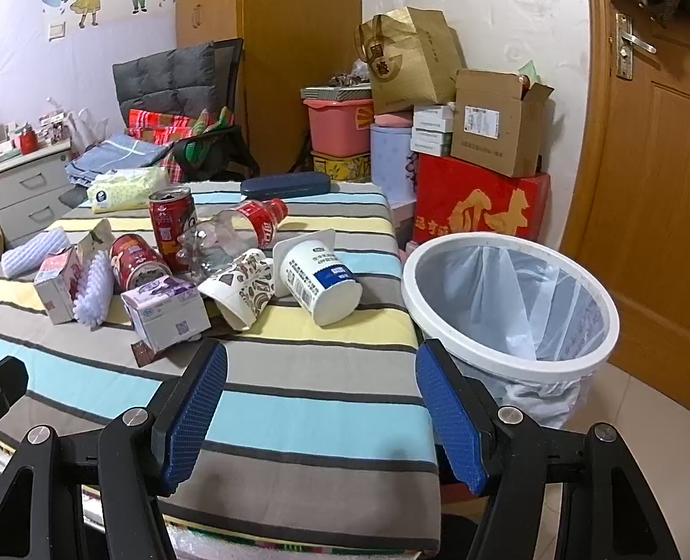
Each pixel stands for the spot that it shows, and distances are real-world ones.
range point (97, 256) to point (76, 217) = 11.0 inches
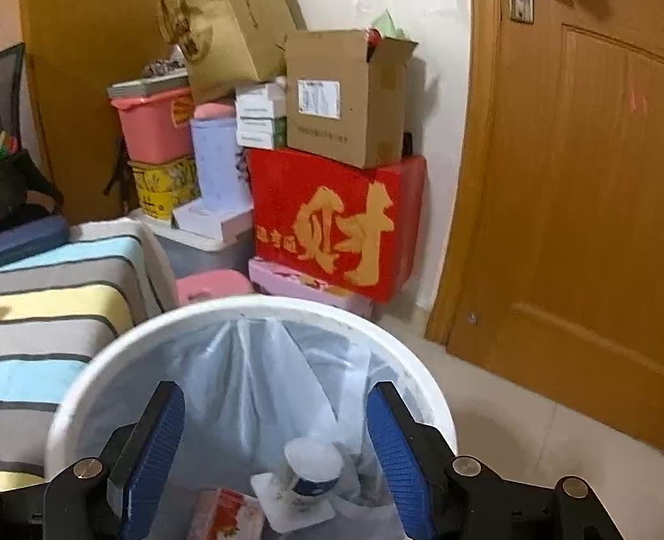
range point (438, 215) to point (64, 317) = 31.3 inches
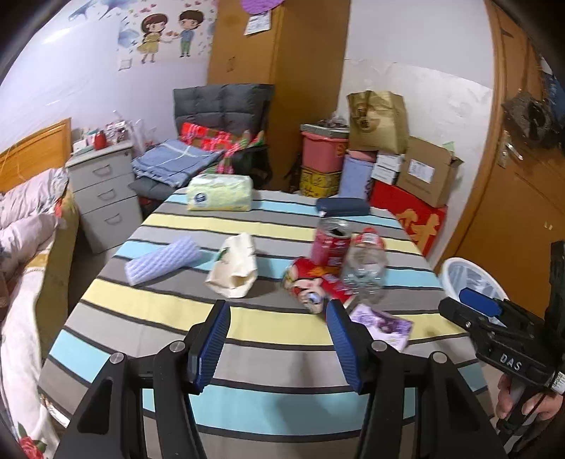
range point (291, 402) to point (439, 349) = 8.3 inches
